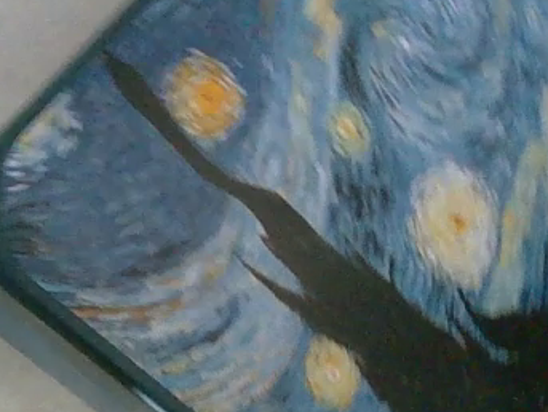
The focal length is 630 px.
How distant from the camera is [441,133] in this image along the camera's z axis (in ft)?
0.452

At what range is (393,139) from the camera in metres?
0.129

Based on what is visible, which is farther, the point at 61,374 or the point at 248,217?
the point at 61,374

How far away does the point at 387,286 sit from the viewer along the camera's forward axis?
0.123 meters

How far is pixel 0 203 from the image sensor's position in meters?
0.078

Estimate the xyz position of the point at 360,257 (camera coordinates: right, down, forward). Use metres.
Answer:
(0.016, 0.010, 0.121)

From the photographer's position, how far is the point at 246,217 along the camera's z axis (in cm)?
10.5

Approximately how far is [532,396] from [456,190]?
0.049 m

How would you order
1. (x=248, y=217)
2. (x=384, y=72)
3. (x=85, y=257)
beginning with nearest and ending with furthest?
(x=85, y=257), (x=248, y=217), (x=384, y=72)

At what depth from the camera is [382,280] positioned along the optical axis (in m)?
0.123

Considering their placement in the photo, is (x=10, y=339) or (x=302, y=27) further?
(x=10, y=339)

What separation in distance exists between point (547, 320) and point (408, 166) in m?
0.052

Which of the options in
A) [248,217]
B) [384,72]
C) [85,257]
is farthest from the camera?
[384,72]

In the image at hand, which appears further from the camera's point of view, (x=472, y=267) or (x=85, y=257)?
(x=472, y=267)

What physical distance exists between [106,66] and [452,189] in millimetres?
79

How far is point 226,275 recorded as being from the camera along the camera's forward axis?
0.332 ft

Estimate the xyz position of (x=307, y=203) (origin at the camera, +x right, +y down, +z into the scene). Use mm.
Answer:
(6, 0, 115)

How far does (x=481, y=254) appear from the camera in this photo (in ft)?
0.458

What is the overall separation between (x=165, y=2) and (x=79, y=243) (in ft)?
0.134

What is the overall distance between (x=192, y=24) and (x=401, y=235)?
2.28 inches

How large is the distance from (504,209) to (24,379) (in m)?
0.118

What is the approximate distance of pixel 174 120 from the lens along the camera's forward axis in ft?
0.321

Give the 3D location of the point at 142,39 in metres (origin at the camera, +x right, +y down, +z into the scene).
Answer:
(-0.020, -0.025, 0.096)
